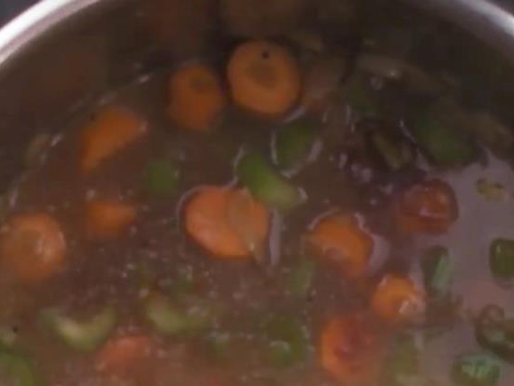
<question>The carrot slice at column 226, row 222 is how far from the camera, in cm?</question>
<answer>69.6 cm</answer>
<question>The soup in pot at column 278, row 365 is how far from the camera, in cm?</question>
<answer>69.8 cm</answer>
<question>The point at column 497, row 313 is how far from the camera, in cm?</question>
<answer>69.6 cm</answer>
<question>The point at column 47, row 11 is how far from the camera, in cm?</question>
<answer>63.9 cm</answer>
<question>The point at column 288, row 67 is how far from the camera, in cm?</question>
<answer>70.0 cm</answer>
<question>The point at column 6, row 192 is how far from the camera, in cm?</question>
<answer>70.4 cm</answer>
